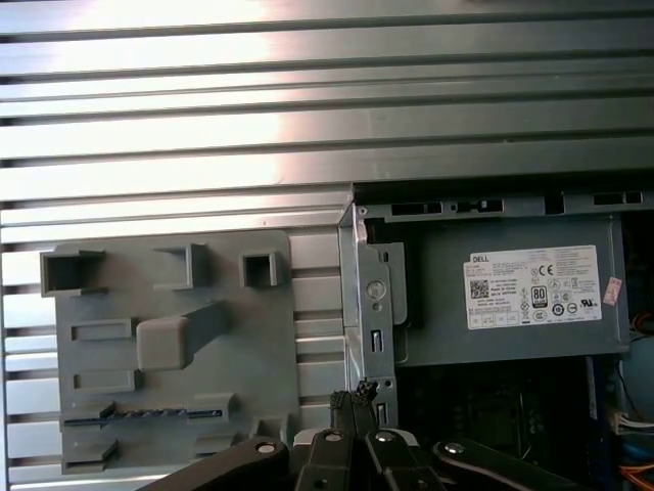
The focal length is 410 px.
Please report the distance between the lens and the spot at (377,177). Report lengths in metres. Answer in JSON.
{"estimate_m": 0.385}

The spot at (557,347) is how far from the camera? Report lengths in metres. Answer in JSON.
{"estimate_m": 0.226}

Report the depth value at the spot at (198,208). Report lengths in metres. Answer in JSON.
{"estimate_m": 0.382}

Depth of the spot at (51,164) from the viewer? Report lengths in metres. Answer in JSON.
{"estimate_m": 0.382}

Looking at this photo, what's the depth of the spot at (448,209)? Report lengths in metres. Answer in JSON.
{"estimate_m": 0.217}

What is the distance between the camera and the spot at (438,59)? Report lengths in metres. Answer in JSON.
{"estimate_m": 0.391}

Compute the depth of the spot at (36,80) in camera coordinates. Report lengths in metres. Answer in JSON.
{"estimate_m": 0.384}

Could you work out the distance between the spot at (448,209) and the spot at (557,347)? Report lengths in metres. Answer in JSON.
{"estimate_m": 0.101}

